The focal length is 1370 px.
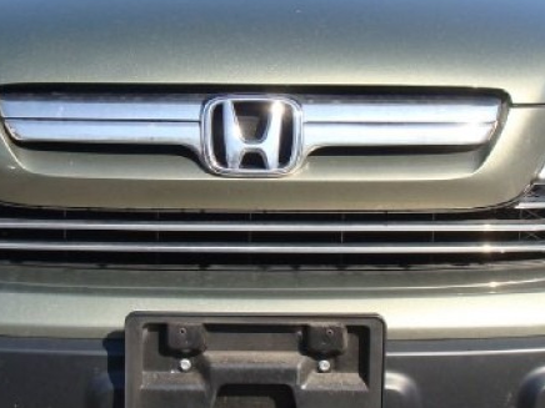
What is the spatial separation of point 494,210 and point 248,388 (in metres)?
0.52

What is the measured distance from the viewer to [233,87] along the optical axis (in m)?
2.24

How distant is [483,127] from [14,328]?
84 cm

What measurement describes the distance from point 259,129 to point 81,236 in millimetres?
341

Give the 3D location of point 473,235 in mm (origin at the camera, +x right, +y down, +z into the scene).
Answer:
(332, 51, 2285)

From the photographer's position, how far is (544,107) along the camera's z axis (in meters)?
2.33

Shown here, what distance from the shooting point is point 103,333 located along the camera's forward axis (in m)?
2.12

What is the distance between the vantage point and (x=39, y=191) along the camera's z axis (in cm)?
223

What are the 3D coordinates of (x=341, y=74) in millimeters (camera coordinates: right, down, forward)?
(115, -215, 2261)

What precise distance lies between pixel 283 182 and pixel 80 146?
34 cm

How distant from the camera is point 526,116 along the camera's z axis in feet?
7.61

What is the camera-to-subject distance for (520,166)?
7.55 feet

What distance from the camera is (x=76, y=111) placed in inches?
88.4

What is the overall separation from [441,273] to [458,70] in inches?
13.5

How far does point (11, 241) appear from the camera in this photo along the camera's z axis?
2.25m

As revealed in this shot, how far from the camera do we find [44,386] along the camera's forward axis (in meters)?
2.12

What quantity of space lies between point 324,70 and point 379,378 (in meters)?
0.51

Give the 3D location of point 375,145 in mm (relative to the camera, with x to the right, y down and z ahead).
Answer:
(169, -97, 2255)
